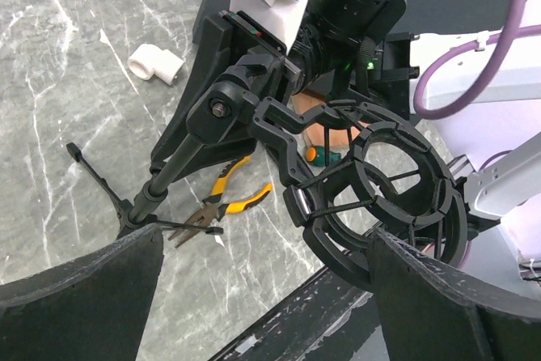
In the left-right direction, how far is the white pipe elbow from the fingers, in metres? Answer in JSON. Count left as positive.
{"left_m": 0.161}

Checking: how far is the white pipe elbow from my camera right now, in metres? Answer in JSON.
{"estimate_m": 0.449}

